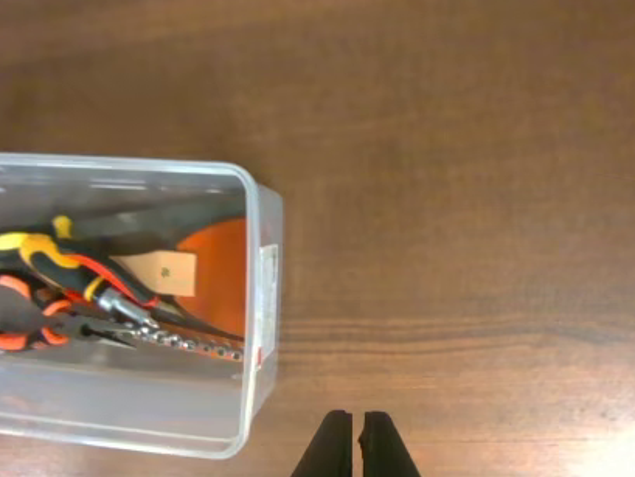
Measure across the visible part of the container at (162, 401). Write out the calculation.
True span ≈ 18.6 cm
Edges: (62, 440), (75, 156)
Span in pixels = √((75 − 62)² + (440 − 156)²) = 284 px
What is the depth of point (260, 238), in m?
0.316
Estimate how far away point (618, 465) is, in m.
0.377
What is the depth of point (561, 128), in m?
0.369
